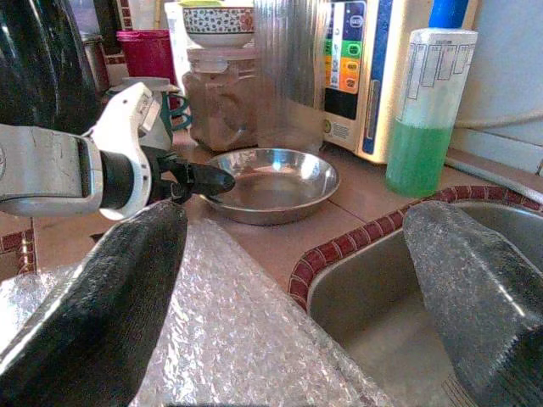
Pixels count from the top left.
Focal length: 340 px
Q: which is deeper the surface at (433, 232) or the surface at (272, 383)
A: The surface at (272, 383).
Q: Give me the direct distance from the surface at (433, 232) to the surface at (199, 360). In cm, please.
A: ~15.9 centimeters.
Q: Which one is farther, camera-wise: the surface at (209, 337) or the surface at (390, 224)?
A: The surface at (390, 224).
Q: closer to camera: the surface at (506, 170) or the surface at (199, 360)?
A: The surface at (199, 360).
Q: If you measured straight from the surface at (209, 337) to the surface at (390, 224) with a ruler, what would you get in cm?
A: ~22.1 centimeters.
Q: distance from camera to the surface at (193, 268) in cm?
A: ~26.2 centimeters.
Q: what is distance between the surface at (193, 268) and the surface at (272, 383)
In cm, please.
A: ~11.3 centimeters.
